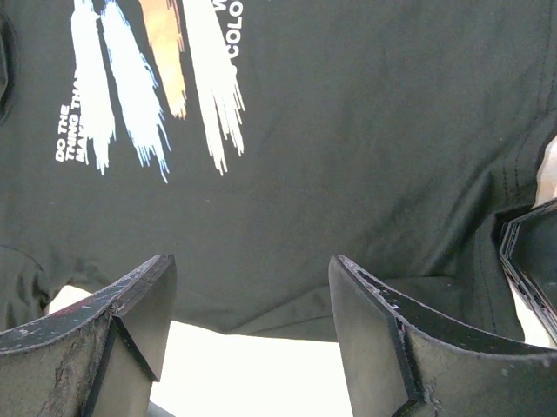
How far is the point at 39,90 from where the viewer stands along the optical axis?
1.373ft

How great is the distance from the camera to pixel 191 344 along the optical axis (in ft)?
1.043

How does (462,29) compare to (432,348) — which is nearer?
(432,348)

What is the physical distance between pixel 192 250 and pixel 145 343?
21.8 cm

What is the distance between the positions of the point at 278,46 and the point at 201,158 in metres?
0.112

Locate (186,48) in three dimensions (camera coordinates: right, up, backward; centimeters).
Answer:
(-8.4, 14.6, -33.7)

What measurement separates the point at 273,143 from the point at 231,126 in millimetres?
43

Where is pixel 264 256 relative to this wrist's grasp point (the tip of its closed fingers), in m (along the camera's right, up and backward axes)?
(0.000, -0.016, -0.146)

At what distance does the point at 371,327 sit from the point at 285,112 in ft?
0.737

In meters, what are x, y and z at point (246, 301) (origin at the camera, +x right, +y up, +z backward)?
(-0.026, -0.074, -0.298)

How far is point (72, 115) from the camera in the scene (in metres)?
0.396

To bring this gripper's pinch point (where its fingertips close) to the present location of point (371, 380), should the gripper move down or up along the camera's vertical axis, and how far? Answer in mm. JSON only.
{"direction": "down", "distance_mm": 22}

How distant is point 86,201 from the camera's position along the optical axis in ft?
1.244

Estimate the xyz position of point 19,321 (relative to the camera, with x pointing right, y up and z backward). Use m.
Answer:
(-0.276, -0.121, -0.383)

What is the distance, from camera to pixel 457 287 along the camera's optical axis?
22.6cm

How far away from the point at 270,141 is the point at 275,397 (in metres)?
0.198

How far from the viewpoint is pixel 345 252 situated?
0.268m

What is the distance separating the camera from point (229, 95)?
31.6 centimetres

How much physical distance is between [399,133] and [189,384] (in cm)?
26.4

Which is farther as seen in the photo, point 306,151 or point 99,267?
point 99,267

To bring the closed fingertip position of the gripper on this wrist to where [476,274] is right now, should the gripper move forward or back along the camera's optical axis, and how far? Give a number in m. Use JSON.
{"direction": "forward", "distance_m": 0.068}

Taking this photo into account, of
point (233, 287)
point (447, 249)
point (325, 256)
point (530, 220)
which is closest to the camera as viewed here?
point (530, 220)

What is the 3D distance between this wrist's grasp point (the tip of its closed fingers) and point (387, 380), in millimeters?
75

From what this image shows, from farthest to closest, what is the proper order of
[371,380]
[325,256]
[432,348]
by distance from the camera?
[325,256]
[371,380]
[432,348]

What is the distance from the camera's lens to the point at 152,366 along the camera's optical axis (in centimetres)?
11.4

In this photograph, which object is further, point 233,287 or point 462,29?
point 233,287

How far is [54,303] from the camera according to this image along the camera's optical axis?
1.282 ft
